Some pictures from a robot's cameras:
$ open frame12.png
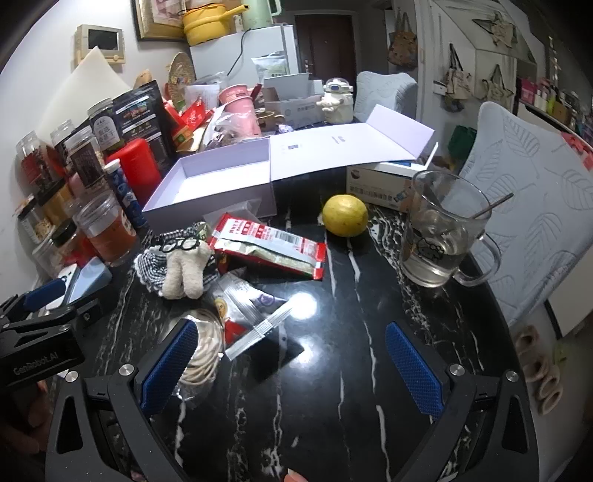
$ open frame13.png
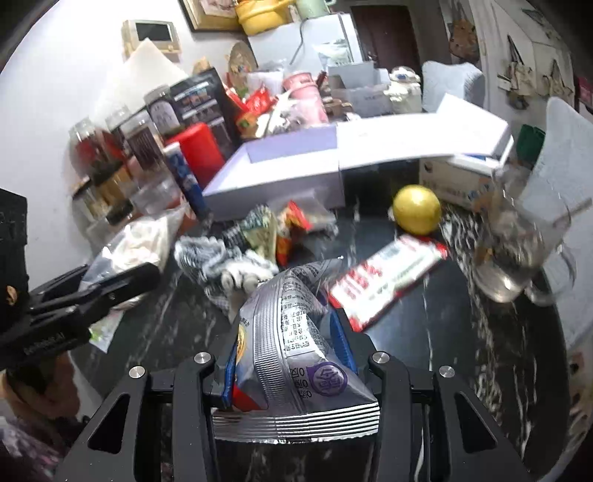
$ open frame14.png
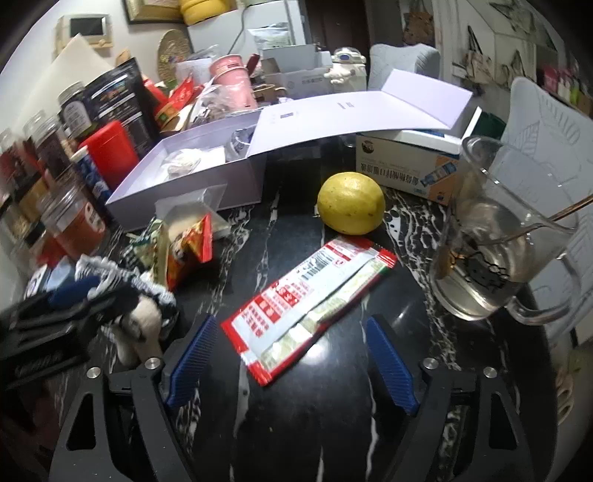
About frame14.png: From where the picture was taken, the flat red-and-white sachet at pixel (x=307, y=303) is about 15.4 centimetres away.
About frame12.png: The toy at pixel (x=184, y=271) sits 20.2 centimetres from the camera.
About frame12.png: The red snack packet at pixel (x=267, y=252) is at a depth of 25.7 centimetres.
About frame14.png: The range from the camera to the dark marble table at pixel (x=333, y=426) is 10.9 centimetres.
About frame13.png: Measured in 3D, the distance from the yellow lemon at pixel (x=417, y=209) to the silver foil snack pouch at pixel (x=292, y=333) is 20.2 centimetres.
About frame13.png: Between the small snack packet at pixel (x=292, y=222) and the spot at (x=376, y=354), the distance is 20.1 centimetres.
